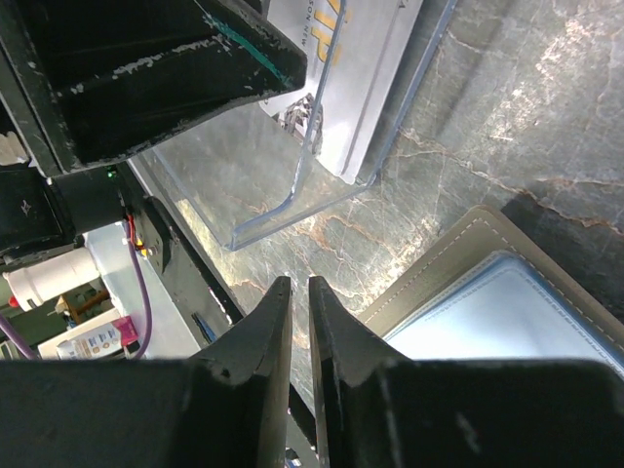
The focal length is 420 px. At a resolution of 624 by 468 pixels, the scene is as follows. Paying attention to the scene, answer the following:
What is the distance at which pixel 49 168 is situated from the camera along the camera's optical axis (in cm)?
10.8

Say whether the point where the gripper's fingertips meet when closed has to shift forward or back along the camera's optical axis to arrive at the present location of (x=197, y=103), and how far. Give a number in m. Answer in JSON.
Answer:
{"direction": "back", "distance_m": 0.021}

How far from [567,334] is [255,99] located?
0.371 ft

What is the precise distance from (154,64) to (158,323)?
1.717 feet

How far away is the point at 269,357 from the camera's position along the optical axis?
0.08 m

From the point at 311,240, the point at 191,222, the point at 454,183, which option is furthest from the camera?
the point at 191,222

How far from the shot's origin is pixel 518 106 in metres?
0.11

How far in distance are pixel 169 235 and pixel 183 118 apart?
289 millimetres

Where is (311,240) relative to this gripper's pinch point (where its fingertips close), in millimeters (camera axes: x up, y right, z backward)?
(15, 4, -61)

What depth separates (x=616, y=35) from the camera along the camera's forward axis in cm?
8.9

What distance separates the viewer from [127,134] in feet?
0.39

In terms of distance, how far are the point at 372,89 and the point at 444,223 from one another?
0.170 ft

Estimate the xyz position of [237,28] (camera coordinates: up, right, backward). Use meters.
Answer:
(0.059, -0.021, -0.120)

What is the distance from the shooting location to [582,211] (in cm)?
10.7

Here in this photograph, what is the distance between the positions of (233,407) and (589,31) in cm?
10.5

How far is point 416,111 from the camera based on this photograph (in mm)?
135

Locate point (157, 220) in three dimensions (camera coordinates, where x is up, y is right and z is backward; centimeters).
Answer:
(1.3, -14.8, -39.9)

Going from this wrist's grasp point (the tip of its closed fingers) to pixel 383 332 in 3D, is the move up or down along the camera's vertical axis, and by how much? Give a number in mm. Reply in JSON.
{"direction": "down", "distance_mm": 20}

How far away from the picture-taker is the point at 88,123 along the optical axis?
0.11m

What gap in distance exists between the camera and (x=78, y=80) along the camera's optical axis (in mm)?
102

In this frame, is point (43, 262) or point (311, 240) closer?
point (311, 240)

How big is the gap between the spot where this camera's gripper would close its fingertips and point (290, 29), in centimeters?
9.8

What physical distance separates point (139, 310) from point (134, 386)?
70.2 cm

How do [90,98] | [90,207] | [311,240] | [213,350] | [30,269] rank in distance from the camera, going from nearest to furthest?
[213,350], [90,98], [311,240], [90,207], [30,269]

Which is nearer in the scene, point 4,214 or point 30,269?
point 4,214

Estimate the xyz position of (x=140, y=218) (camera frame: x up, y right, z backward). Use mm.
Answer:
(15, -175, -426)

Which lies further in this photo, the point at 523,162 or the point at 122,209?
the point at 122,209
